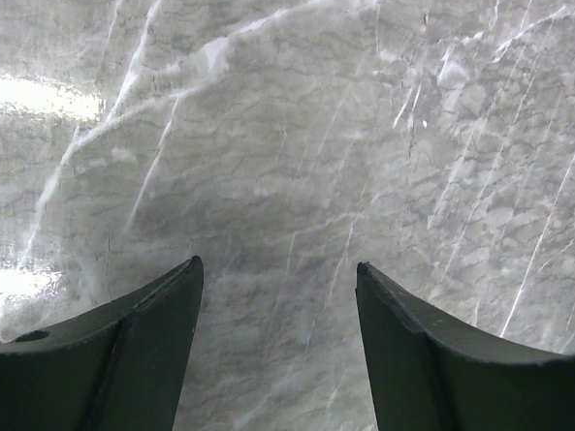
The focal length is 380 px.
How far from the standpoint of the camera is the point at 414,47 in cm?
20.4

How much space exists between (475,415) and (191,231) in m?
0.13

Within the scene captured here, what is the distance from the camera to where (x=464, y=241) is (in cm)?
23.7

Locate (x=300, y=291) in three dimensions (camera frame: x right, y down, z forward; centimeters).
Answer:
(0.6, 3.8, 19.0)

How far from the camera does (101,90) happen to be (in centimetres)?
14.4

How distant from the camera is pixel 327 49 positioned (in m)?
0.18

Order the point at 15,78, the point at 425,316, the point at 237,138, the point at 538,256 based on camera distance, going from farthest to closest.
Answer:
the point at 538,256
the point at 237,138
the point at 15,78
the point at 425,316

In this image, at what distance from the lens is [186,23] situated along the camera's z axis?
15.5 centimetres

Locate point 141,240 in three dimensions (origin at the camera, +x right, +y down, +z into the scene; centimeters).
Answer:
(-6.0, 1.0, 15.6)

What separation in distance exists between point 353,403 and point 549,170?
211 millimetres

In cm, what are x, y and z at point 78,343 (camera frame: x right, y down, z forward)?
(-3.8, 2.3, 6.8)

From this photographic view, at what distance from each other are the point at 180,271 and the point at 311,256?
0.08 m

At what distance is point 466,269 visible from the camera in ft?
0.79

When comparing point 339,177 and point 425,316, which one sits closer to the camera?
point 425,316

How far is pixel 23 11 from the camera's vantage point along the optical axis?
0.434 feet

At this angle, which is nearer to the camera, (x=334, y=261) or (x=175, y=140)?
(x=175, y=140)

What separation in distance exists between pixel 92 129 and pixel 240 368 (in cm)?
12.4

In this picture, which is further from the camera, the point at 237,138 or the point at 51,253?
the point at 237,138

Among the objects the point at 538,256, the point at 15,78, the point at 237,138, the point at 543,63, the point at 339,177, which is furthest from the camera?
the point at 538,256

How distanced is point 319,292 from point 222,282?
5.2 centimetres

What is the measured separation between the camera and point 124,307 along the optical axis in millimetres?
95

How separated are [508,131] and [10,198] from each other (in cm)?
27.0

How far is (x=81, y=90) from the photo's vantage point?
142 millimetres
